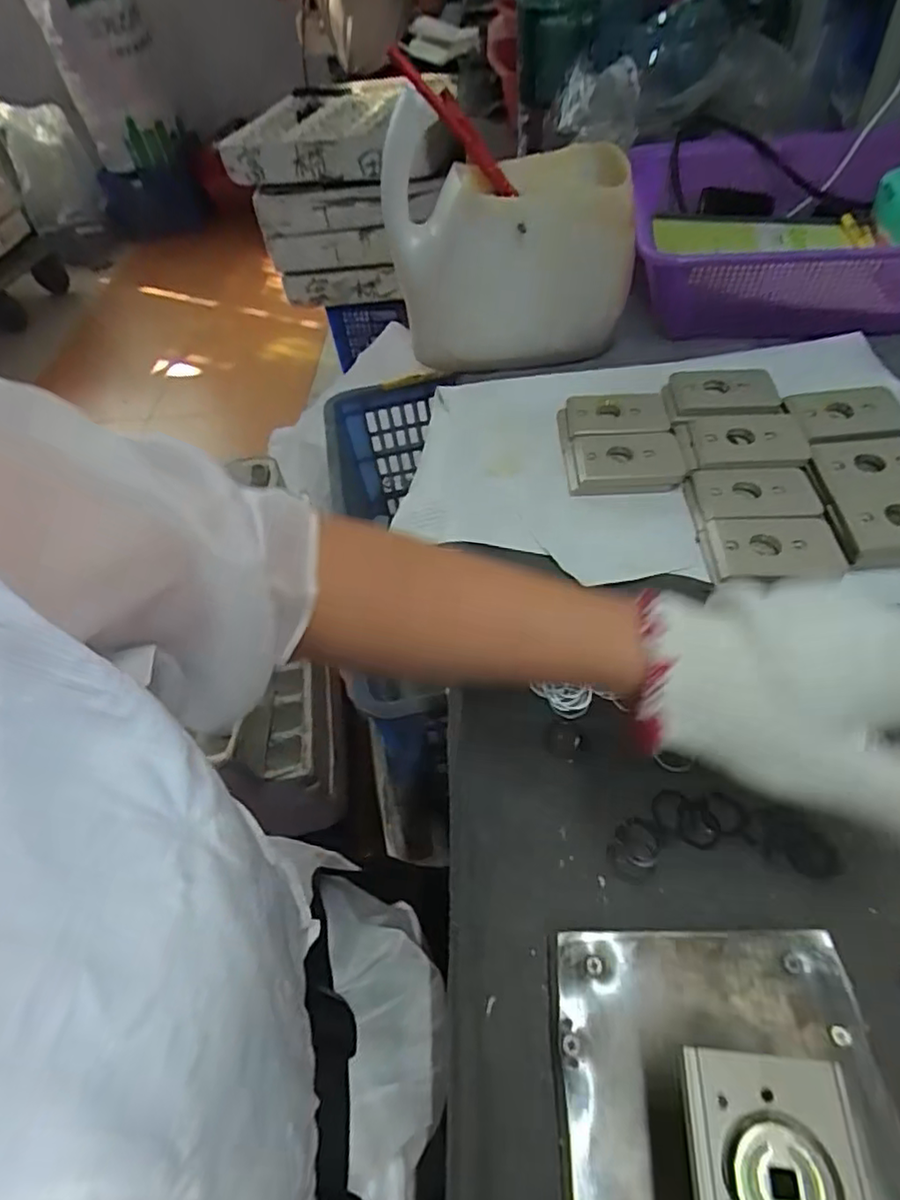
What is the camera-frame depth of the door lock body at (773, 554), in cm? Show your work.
Edges: (701, 551), (839, 545)
Physical size across the view ≈ 9.1 cm
Size in pixels = √((839 - 701)² + (551 - 545)²) = 138 px
Focal length ≈ 630 px
Distance = focal length · physical size / size in pixels = 630 · 9.1 / 138 = 41.5 cm
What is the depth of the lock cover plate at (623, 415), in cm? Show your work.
Edges: (565, 418), (666, 411)
Physical size across the view ≈ 8.2 cm
Size in pixels = √((666 - 565)² + (418 - 411)²) = 101 px
Distance = focal length · physical size / size in pixels = 630 · 8.2 / 101 = 51.1 cm
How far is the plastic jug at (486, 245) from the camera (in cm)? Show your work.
Edges: (424, 100), (424, 365)
Physical size across the view ≈ 22.6 cm
Size in pixels = 365 - 100 = 265 px
Distance = focal length · physical size / size in pixels = 630 · 22.6 / 265 = 53.7 cm
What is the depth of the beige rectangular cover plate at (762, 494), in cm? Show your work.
Edges: (686, 495), (816, 492)
Physical size across the view ≈ 9.1 cm
Size in pixels = √((816 - 686)² + (495 - 492)²) = 130 px
Distance = focal length · physical size / size in pixels = 630 · 9.1 / 130 = 44.1 cm
